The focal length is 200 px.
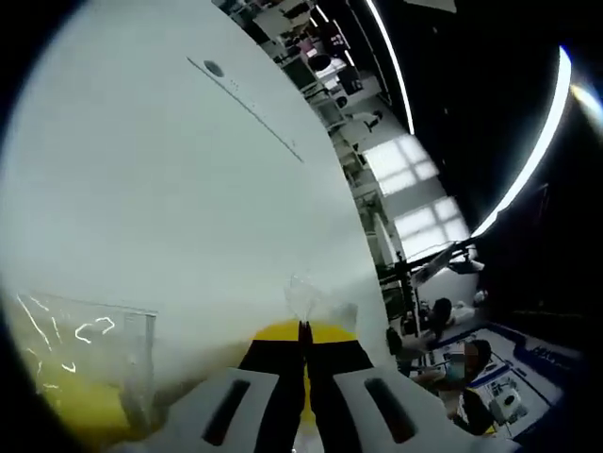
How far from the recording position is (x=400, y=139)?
4802mm

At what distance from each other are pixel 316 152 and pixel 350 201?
0.249 metres

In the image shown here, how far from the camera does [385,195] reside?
4660 mm

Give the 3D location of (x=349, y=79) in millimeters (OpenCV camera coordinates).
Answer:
(752, -2507, 2672)

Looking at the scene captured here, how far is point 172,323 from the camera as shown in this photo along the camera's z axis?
0.081 meters

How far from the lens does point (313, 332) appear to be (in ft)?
0.302

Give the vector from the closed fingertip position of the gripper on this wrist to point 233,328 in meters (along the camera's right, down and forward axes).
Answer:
(-0.046, 0.018, -0.009)

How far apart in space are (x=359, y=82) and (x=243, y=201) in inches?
146.73

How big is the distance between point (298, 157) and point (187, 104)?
0.251m

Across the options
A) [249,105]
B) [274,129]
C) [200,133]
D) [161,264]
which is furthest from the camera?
[274,129]

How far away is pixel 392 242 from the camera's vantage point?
430.9cm

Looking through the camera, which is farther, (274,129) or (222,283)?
(274,129)

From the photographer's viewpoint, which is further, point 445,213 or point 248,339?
point 445,213

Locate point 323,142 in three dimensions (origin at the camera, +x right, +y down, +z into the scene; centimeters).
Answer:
(7.0, -31.6, 70.7)

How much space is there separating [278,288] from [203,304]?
8.2 cm

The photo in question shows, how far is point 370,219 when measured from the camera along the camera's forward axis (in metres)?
4.620

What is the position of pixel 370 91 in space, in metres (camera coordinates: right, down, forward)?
(2.098, -4.324, 5.044)

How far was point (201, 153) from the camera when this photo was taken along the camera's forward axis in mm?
146

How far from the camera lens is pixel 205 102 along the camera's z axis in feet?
0.551

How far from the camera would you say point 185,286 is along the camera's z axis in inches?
3.88

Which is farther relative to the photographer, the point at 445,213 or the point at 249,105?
the point at 445,213

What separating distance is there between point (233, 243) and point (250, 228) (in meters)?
0.028

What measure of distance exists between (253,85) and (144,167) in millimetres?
319

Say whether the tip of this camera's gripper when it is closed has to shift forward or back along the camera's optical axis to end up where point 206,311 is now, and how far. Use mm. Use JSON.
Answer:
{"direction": "back", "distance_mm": 20}

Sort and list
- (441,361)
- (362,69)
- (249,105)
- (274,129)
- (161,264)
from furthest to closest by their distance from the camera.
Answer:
(362,69)
(441,361)
(274,129)
(249,105)
(161,264)

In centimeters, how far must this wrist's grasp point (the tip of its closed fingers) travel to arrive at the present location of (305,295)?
8.8

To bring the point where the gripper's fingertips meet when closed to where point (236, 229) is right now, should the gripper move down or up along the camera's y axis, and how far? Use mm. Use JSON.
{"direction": "up", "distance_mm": 48}
